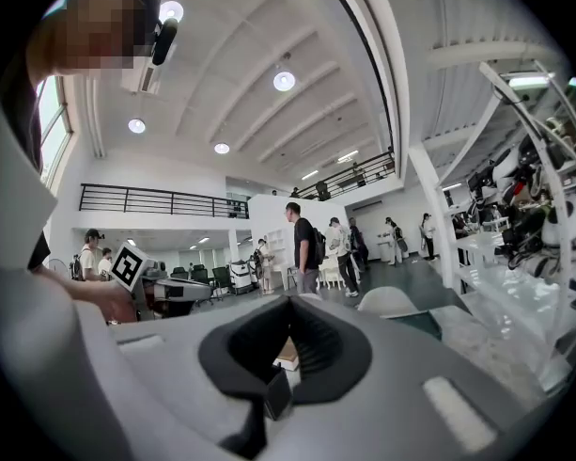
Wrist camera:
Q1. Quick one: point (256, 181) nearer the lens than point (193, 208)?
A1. no

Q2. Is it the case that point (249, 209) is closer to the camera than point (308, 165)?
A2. yes

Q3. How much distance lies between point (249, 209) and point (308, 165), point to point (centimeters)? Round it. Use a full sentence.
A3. The distance separating point (249, 209) and point (308, 165) is roughly 431cm.

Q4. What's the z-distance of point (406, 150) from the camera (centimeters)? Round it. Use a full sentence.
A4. The depth at point (406, 150) is 189cm.

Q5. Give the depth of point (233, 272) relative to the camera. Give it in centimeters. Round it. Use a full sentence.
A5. In camera coordinates, point (233, 272) has a depth of 438cm.

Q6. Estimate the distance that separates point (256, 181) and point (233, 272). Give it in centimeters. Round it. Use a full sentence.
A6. The direct distance between point (256, 181) and point (233, 272) works out to 444cm.

